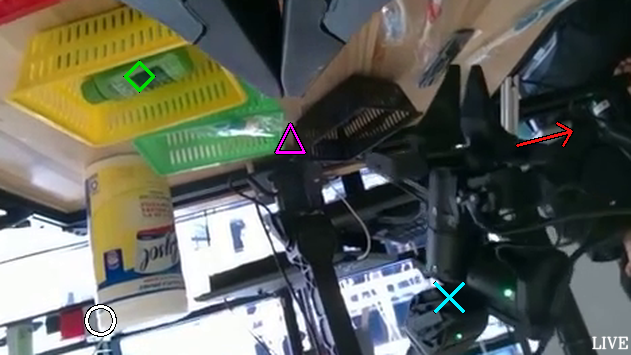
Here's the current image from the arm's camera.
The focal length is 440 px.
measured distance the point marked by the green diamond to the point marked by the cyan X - 34.4 cm.
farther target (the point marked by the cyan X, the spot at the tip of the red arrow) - The spot at the tip of the red arrow.
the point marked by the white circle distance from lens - 51.4 cm.
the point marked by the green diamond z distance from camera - 36.8 cm.
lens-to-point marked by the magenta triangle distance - 65.0 cm.
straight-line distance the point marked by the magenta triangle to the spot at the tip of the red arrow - 55.3 cm.
